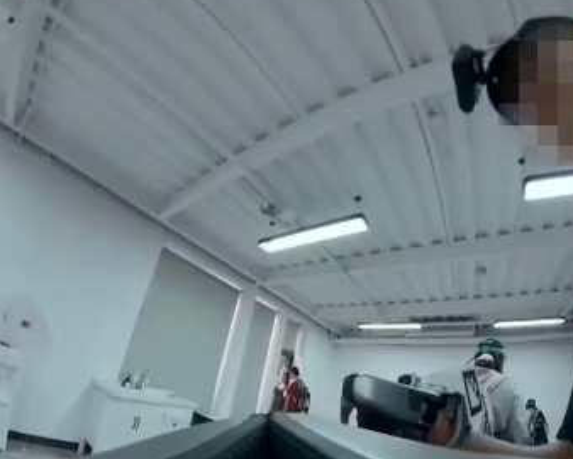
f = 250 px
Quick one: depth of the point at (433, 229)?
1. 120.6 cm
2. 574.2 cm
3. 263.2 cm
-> 3
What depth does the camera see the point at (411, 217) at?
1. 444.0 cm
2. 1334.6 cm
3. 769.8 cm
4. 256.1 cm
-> 4
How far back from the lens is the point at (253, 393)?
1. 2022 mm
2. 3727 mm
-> 2
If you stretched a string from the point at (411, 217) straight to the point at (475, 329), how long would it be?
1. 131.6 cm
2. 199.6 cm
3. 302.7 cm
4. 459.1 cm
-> 3
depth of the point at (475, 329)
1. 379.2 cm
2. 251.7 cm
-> 1
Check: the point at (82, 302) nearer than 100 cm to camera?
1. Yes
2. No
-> 2
